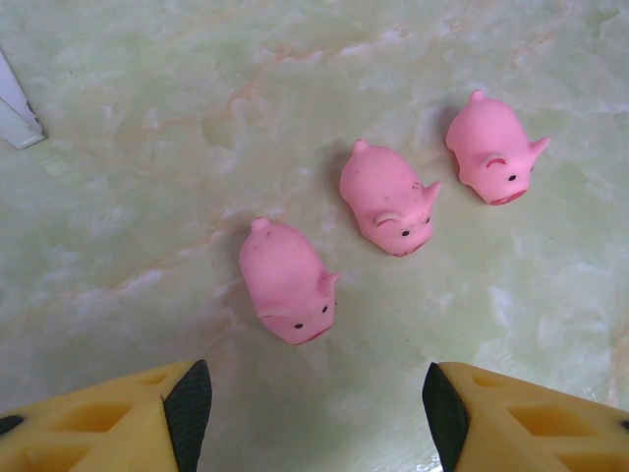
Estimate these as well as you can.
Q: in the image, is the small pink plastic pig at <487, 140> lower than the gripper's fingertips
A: no
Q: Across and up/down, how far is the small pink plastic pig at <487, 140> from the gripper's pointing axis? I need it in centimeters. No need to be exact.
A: right 7, up 3
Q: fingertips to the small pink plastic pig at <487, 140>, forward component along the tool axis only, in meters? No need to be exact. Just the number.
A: 0.10
